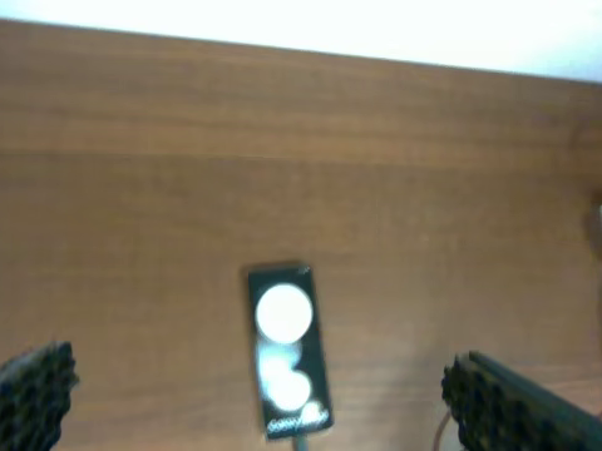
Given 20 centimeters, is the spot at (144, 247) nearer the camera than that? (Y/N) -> N
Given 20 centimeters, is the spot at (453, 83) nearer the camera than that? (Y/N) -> N
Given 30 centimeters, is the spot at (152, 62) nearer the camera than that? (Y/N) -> N
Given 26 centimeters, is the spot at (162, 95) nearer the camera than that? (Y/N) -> N
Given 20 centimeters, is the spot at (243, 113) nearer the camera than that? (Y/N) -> N
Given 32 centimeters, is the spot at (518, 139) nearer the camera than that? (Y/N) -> N
